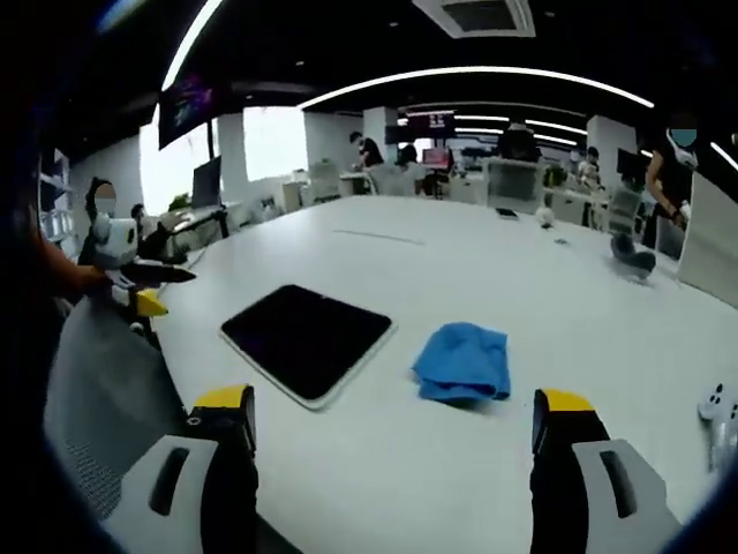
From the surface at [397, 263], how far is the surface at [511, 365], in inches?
12.1 in
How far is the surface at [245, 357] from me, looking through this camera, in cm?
26.1 cm
